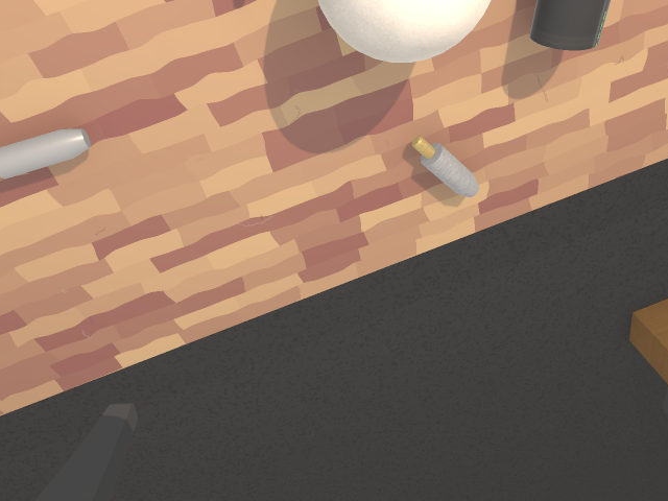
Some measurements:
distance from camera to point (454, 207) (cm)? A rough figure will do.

28 cm

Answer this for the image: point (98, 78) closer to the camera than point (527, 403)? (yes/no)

yes

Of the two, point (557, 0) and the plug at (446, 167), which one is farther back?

the plug at (446, 167)

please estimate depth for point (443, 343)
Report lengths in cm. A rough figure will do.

138 cm

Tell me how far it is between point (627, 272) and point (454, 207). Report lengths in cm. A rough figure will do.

129 cm

